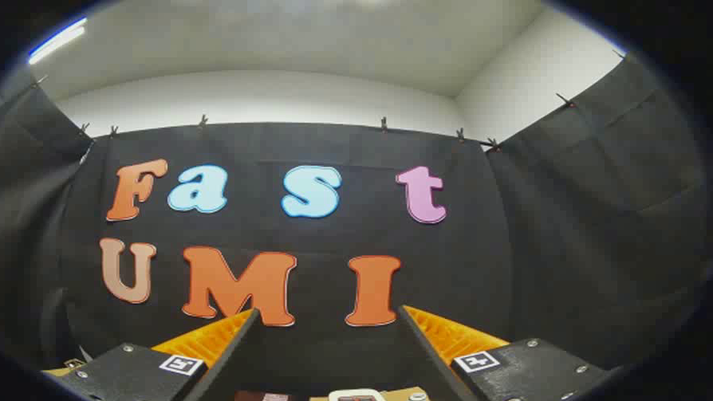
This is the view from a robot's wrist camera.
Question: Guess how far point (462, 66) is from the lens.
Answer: 70.6 in

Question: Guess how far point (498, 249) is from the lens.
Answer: 35.2 in

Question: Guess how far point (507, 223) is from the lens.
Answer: 38.3 in

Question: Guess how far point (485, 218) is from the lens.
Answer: 36.9 in

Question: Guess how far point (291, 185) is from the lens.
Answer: 32.7 in

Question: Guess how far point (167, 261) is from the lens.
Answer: 25.1 in

